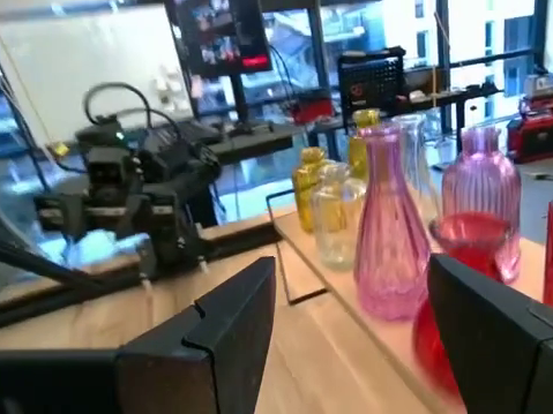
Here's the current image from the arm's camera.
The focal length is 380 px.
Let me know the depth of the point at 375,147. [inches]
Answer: 10.2 in, roughly.
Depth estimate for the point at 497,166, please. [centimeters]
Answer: Roughly 27.0 cm.
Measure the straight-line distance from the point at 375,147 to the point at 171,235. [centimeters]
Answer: The distance is about 55.6 cm.
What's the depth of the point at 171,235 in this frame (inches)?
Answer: It's about 29.0 in away.
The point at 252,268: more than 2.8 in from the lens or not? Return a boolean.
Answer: true
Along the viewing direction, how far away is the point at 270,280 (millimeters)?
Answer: Its depth is about 94 mm.
